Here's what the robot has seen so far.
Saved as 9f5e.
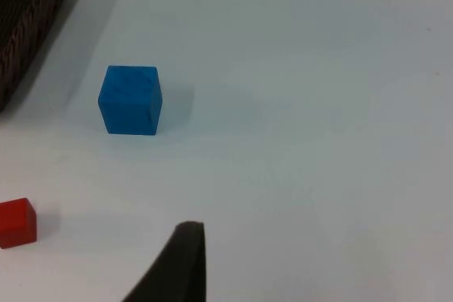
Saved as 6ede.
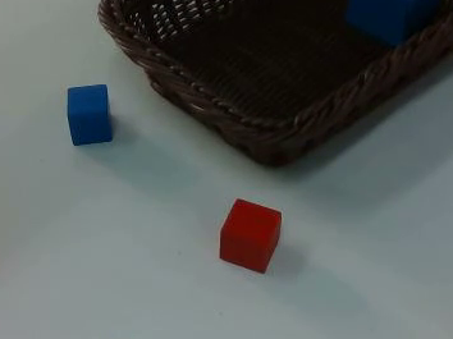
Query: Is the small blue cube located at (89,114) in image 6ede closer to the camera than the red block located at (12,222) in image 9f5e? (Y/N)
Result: N
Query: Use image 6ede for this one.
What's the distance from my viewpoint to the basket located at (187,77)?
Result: approx. 49.6 centimetres
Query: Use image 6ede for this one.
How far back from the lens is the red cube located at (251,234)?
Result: approx. 45.5 centimetres
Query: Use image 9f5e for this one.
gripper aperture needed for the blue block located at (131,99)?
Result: approx. 6.7 centimetres
